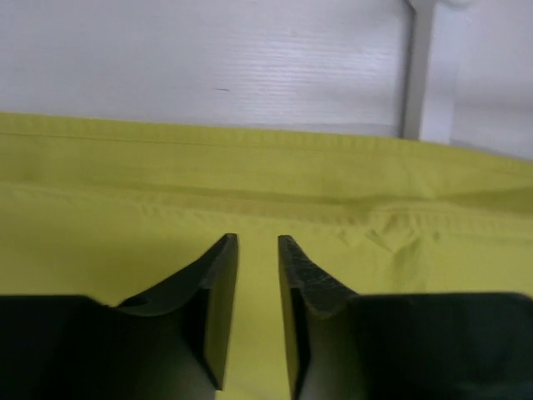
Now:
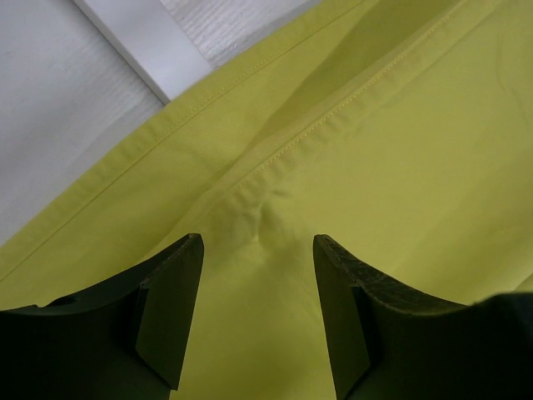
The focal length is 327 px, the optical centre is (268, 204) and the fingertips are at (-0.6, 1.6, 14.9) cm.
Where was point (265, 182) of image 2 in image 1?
[437, 223]
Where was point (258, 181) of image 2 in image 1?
[434, 220]
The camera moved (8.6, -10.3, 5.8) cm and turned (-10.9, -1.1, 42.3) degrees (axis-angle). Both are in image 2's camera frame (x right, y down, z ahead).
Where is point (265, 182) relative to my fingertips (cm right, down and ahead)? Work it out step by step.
Match in image 1: (437, 223)
Lens distortion: small
With the camera's turn undone = (437, 223) rotated by (10.9, 1.1, -42.3) degrees = (396, 38)
Shift in y = 38 - 182 = -144 px
Pixels from centre = 38 - 204 = -166 px
Depth = (focal length × move down - pixels from centre × move ahead) / shift = (327 × (-10.3) - (-166) × 5.8) / (-144) = (-3368.1 - (-962.8)) / (-144) = -2405.3 / (-144) = 16.7 cm
Right of the camera = (x - centre x) × depth / focal length = (265 - 268) × 16.7 / 327 = -0.2 cm
Down from the camera = (y - centre y) × depth / focal length = (182 - 204) × 16.7 / 327 = -1.1 cm
Offset = (right, down, depth) - fingertips = (-0.2, -1.1, 16.7) - (-0.6, 1.6, 14.9) = (0.4, -2.7, 1.8) cm
If I closed now, would that point be between the fingertips? no
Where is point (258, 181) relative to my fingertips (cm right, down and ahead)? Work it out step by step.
Match in image 1: (434, 220)
Lens distortion: small
With the camera's turn undone = (434, 220) rotated by (10.9, 1.1, -42.3) degrees = (392, 38)
Shift in y = 38 - 181 = -143 px
Pixels from centre = 38 - 204 = -166 px
Depth = (focal length × move down - pixels from centre × move ahead) / shift = (327 × (-10.3) - (-166) × 5.8) / (-143) = (-3368.1 - (-962.8)) / (-143) = -2405.3 / (-143) = 16.8 cm
Right of the camera = (x - centre x) × depth / focal length = (258 - 268) × 16.8 / 327 = -0.5 cm
Down from the camera = (y - centre y) × depth / focal length = (181 - 204) × 16.8 / 327 = -1.2 cm
Offset = (right, down, depth) - fingertips = (-0.5, -1.2, 16.8) - (-0.6, 1.6, 14.9) = (0.1, -2.8, 1.9) cm
If I closed now, would that point be between the fingertips? no
